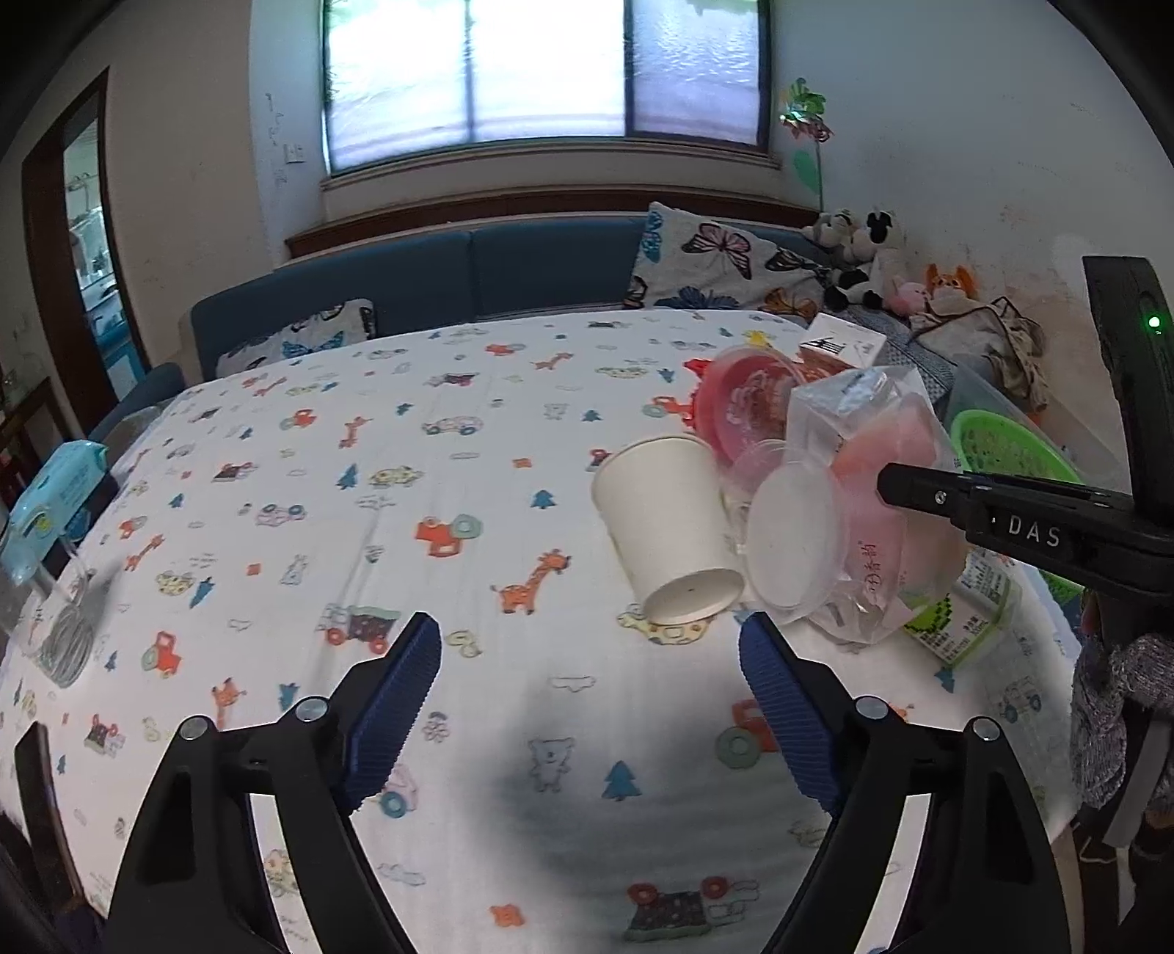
[request] How long is the white paper cup from one end to the other in cm? Return JSON.
[reply] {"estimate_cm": 10.1}
[request] Please check if the white paper cup's width goes beyond 9 cm. Return JSON.
[reply] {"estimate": false}
[request] Which is farther from the spot the photo was taken from, the white paper cup or the tissue box near (837, 346)? Return JSON.
[reply] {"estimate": "tissue box"}
